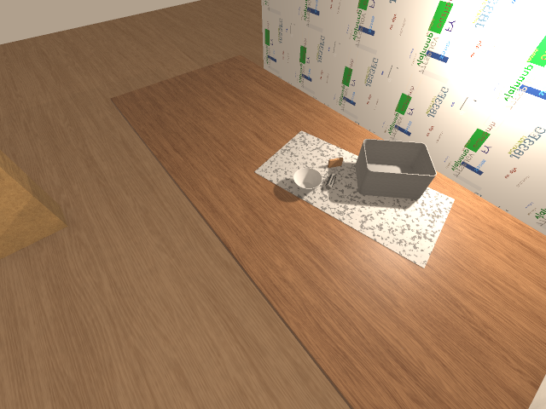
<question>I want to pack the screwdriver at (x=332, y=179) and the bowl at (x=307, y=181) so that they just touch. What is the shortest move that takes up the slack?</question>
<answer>2.9 cm.</answer>
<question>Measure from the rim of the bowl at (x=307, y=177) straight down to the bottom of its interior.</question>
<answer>4.7 cm.</answer>
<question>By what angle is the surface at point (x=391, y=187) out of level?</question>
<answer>90°.</answer>
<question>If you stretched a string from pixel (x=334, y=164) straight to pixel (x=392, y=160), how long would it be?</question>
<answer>20.9 cm.</answer>
